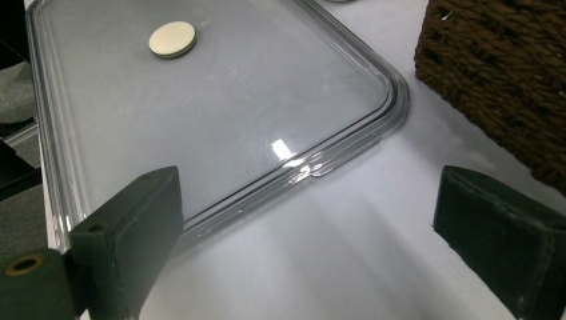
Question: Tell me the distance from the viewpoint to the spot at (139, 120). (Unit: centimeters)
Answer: About 18.4 centimeters.

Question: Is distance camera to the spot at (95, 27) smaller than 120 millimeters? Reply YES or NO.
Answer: NO.

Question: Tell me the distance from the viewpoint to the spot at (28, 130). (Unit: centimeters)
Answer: About 113.0 centimeters.

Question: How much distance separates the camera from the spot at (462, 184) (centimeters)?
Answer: About 7.9 centimeters.

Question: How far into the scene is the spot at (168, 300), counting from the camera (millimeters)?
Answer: About 128 millimeters.

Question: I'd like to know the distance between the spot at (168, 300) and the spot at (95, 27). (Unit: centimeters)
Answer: About 23.5 centimeters.

